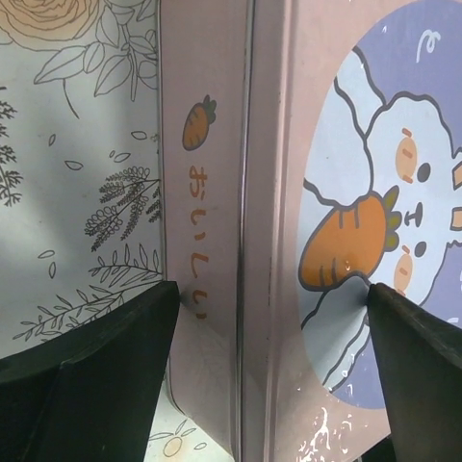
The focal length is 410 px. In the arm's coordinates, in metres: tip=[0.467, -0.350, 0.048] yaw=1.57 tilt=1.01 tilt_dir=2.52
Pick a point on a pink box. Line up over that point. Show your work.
Pink box: at (349, 115)
Going straight down, the gripper lands at: (273, 287)
Error right in the picture ≈ 0.004 m
Error up in the picture ≈ 0.057 m
Picture right, in the arm's axes = (cos(yaw), sin(yaw)) = (cos(1.57), sin(1.57)) = (0.001, 1.000)
Picture up, in the arm's axes = (-sin(yaw), cos(yaw)) = (-1.000, 0.001)
Move = error right * picture right + error up * picture up = 0.004 * (0.001, 1.000) + 0.057 * (-1.000, 0.001) = (-0.057, 0.004) m
New position = tip + move = (0.467, -0.350) + (-0.057, 0.004) = (0.410, -0.346) m
Distance to move = sqrt((-0.057)^2 + 0.004^2) = 0.057 m
Lined up before the move (within 0.02 m)? 0.057 >= 0.02, so no
